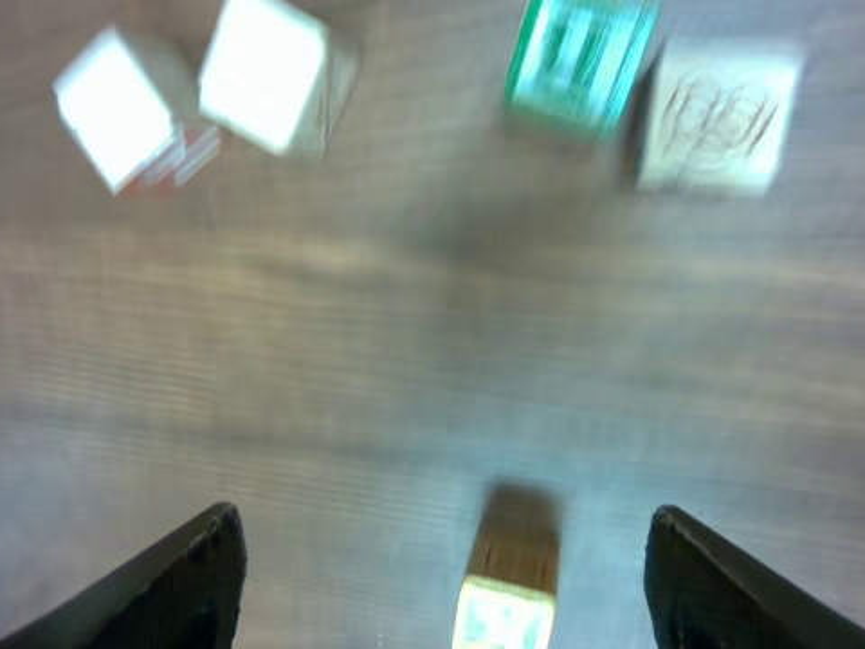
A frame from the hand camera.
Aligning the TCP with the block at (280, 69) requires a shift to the left.
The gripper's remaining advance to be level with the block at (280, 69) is 3.9 inches.
